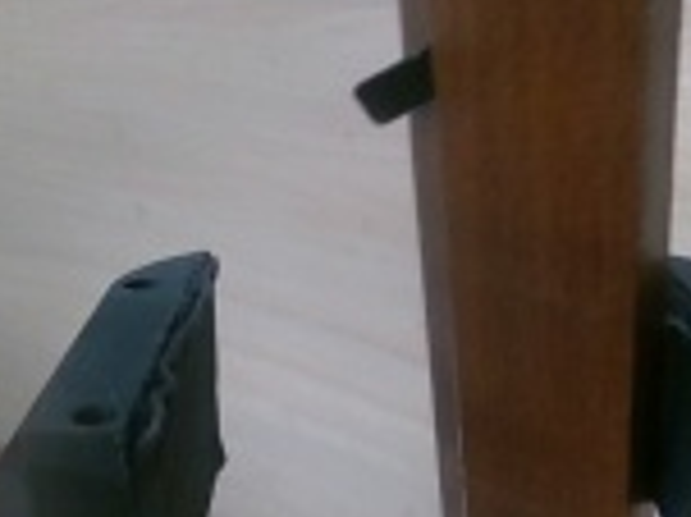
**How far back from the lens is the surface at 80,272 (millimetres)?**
140

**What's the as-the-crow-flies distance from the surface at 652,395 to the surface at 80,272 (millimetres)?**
84

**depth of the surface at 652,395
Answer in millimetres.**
87

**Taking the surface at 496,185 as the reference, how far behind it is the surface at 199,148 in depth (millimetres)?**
21

